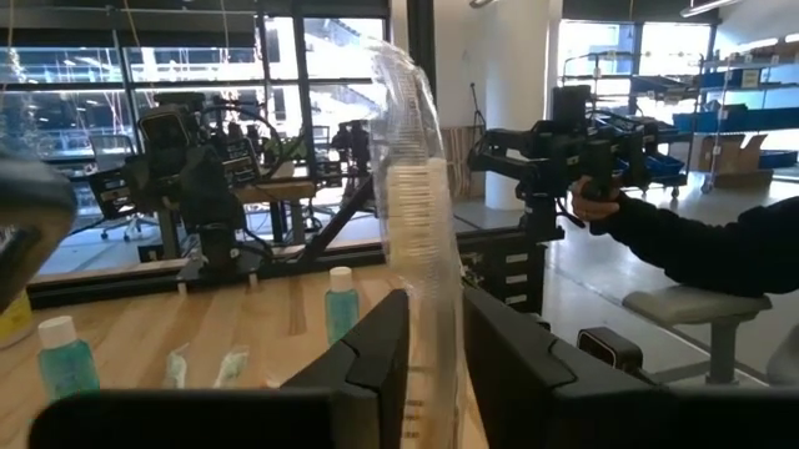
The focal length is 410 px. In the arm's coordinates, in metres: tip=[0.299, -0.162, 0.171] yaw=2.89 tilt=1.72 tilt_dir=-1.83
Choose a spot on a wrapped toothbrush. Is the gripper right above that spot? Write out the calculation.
Wrapped toothbrush: at (418, 237)
Where the gripper would land: (439, 298)
Gap right in the picture ~ -0.005 m
Gap up in the picture ~ 0.001 m
Picture right, in the arm's axes = (cos(yaw), sin(yaw)) = (cos(2.89), sin(2.89)) = (-0.969, 0.249)
Picture up, in the arm's axes = (-sin(yaw), cos(yaw)) = (-0.249, -0.969)
Move = gap right * picture right + gap up * picture up = -0.005 * (-0.969, 0.249) + 0.001 * (-0.249, -0.969) = (0.005, -0.002) m
New position = tip + move = (0.299, -0.162) + (0.005, -0.002) = (0.304, -0.164) m
Distance to move = sqrt(0.005**2 + (-0.002)**2) = 0.005 m
Lined up (within 0.02 m)? 0.005 < 0.02, so yes
